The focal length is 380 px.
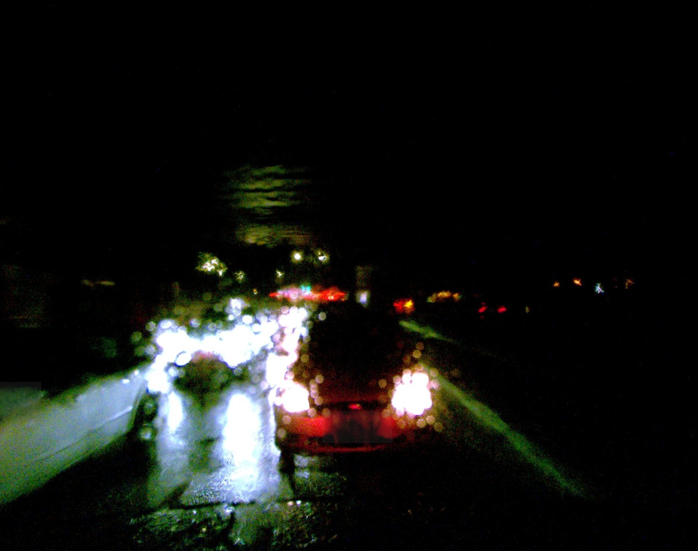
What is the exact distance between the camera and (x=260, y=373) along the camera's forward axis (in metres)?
9.08

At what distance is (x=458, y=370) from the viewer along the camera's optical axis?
790 cm

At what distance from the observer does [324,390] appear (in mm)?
3684

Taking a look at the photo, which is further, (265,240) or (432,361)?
(265,240)

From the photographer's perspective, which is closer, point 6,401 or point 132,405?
point 6,401

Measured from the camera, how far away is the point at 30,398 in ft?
8.72

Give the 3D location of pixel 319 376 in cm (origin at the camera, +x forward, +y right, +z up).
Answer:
(393, -31, -106)

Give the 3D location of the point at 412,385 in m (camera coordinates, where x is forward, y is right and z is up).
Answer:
(3.85, 0.67, -1.14)

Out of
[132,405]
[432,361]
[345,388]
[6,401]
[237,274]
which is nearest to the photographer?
[6,401]

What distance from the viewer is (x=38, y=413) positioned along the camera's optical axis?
111 inches

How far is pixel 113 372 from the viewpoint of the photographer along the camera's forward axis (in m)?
3.97

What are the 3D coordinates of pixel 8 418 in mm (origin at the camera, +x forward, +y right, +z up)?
(2454, -2243, -941)

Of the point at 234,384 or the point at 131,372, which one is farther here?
the point at 234,384

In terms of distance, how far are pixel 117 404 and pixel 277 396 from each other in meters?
1.65

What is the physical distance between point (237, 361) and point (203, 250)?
17401mm

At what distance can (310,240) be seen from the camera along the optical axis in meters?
20.7

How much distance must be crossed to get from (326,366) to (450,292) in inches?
2672

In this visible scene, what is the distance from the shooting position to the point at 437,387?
21.9 ft

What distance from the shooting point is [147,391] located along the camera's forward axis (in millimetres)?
4338

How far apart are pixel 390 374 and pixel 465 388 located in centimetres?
277

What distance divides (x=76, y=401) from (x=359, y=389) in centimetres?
254

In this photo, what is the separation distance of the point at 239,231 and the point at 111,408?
15037 mm

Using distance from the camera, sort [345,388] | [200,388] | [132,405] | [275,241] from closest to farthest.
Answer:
[345,388] < [132,405] < [200,388] < [275,241]
